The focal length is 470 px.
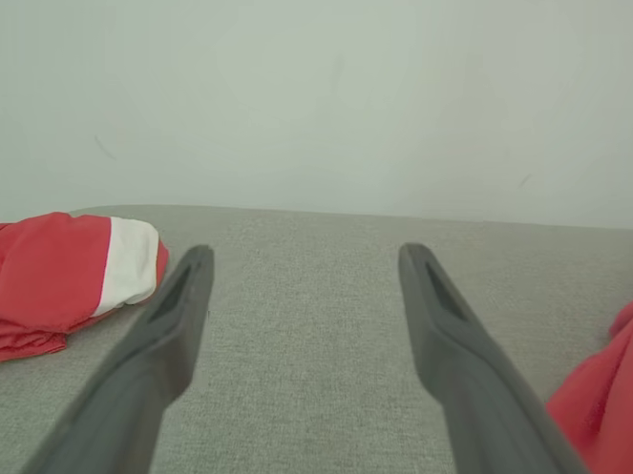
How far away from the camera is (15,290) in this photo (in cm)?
27.9

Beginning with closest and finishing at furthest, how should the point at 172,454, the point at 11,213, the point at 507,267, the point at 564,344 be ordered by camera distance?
1. the point at 172,454
2. the point at 564,344
3. the point at 507,267
4. the point at 11,213

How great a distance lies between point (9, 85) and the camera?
23.36 inches

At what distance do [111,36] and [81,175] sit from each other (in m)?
0.195

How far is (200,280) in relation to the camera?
0.322 ft

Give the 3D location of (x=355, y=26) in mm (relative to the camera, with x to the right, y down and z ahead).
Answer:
(47, -258, 568)

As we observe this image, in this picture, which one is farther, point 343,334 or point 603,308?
point 603,308

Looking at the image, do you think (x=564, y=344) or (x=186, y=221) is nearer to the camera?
(x=564, y=344)

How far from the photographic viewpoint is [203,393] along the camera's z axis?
257 mm

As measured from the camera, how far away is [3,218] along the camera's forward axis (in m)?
0.668

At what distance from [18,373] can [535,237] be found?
0.444 meters

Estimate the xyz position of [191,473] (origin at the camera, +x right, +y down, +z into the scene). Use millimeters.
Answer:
(-60, 114, 216)

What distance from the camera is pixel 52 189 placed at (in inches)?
25.55

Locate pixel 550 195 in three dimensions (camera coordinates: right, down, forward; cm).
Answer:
(32.4, -5.8, 65.0)

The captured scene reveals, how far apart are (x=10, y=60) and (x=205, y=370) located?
55.1cm

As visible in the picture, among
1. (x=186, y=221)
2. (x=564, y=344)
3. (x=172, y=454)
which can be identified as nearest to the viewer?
(x=172, y=454)

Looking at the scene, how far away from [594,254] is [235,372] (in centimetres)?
34.4

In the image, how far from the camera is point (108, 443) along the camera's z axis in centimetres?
6.3

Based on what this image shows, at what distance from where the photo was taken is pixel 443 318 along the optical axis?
0.284 feet

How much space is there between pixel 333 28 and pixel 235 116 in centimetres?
16.6

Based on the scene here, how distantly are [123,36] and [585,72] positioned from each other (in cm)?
58.2

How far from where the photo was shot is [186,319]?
0.087 m

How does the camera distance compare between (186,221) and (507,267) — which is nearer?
(507,267)
